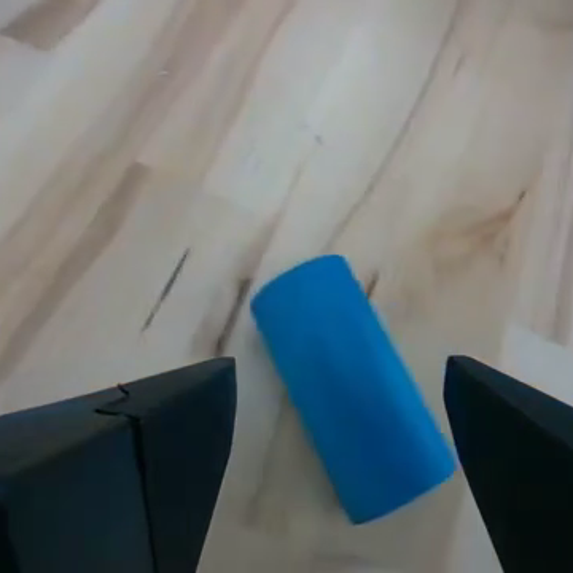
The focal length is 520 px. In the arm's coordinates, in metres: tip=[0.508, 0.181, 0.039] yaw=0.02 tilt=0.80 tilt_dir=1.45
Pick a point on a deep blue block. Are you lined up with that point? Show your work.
Deep blue block: at (352, 387)
Going straight down, the gripper lands at: (326, 400)
Offset right in the picture ≈ 0.006 m
Offset up in the picture ≈ 0.003 m
Picture right, in the arm's axes = (cos(yaw), sin(yaw)) = (cos(0.02), sin(0.02)) = (1.000, 0.020)
Picture up, in the arm's axes = (-sin(yaw), cos(yaw)) = (-0.020, 1.000)
Move = offset right * picture right + offset up * picture up = 0.006 * (1.000, 0.020) + 0.003 * (-0.020, 1.000) = (0.006, 0.003) m
Target = tip + move = (0.508, 0.181) + (0.006, 0.003) = (0.514, 0.184) m
Length of the move = sqrt(0.006^2 + 0.003^2) = 0.007 m
Lined up (within 0.02 m)? 0.007 < 0.02, so yes
